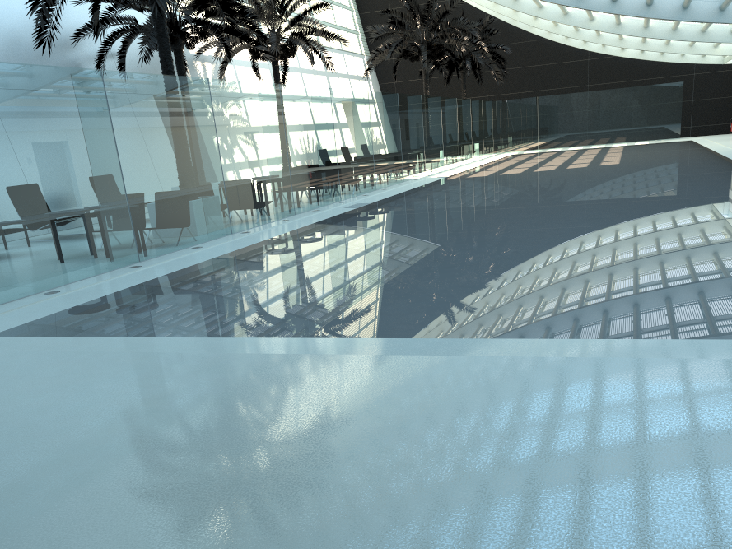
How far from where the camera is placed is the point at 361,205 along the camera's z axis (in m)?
17.7

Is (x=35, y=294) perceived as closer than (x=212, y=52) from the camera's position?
Yes

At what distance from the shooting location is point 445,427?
3705 mm

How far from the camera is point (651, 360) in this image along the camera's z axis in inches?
176

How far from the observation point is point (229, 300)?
308 inches

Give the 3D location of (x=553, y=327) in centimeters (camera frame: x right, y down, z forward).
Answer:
(147, 41, 562)

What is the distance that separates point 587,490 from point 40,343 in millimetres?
5377

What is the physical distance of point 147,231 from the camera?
37.2ft

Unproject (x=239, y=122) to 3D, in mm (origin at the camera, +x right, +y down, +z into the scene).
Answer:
(-2363, -2772, 14205)

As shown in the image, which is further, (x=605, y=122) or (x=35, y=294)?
(x=605, y=122)

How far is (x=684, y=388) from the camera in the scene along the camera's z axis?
3961mm

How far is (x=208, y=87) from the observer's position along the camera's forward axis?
13.3 m

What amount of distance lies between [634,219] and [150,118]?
7506mm

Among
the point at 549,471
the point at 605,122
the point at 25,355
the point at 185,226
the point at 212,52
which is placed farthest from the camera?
the point at 605,122

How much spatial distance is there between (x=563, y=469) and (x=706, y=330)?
2629 millimetres

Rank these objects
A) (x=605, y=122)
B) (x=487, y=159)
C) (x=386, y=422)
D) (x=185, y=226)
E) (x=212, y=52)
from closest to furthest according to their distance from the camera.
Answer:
(x=386, y=422), (x=185, y=226), (x=212, y=52), (x=487, y=159), (x=605, y=122)

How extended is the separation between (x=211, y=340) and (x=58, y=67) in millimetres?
5502

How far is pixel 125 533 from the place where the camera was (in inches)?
113

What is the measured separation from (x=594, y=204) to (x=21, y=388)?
35.8 ft

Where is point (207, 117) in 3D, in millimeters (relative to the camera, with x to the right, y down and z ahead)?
(-2737, -2644, 13148)

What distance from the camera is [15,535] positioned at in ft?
9.69

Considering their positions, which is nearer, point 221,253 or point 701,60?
point 221,253

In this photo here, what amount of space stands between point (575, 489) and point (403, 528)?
2.51 feet
